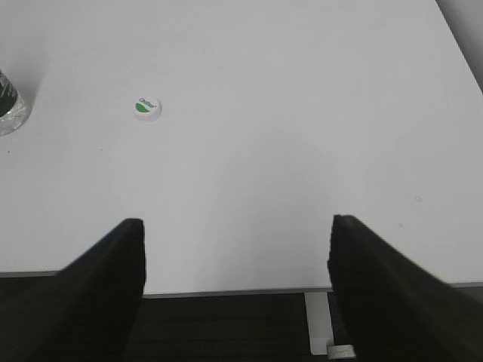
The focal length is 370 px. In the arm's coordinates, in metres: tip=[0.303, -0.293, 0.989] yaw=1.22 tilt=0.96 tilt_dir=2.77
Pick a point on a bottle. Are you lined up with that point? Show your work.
Bottle: pixel (13, 109)
Going straight down, the gripper lands at: (227, 334)
Error right in the picture ≈ -0.234 m
Error up in the picture ≈ 0.226 m
Picture right, in the arm's axes = (cos(yaw), sin(yaw)) = (cos(1.22), sin(1.22)) = (0.344, 0.939)
Picture up, in the arm's axes = (-sin(yaw), cos(yaw)) = (-0.939, 0.344)
Move = error right × picture right + error up × picture up = -0.234 × (0.344, 0.939) + 0.226 × (-0.939, 0.344) = (-0.293, -0.142) m
Goal = tip + move = (0.303, -0.293) + (-0.293, -0.142) = (0.010, -0.435) m
Distance to move = √((-0.293)² + (-0.142)²) = 0.326 m
Lined up (within 0.02 m)? 0.326 ≥ 0.02, so no
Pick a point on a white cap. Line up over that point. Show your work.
White cap: pixel (146, 109)
Going straight down, the gripper lands at: (227, 334)
Error right in the picture ≈ -0.098 m
Error up in the picture ≈ 0.247 m
Picture right, in the arm's axes = (cos(yaw), sin(yaw)) = (cos(1.22), sin(1.22)) = (0.344, 0.939)
Picture up, in the arm's axes = (-sin(yaw), cos(yaw)) = (-0.939, 0.344)
Move = error right × picture right + error up × picture up = -0.098 × (0.344, 0.939) + 0.247 × (-0.939, 0.344) = (-0.266, -0.007) m
Goal = tip + move = (0.303, -0.293) + (-0.266, -0.007) = (0.037, -0.300) m
Distance to move = √((-0.266)² + (-0.007)²) = 0.266 m
Lined up already (within 0.02 m)? 0.266 ≥ 0.02, so no
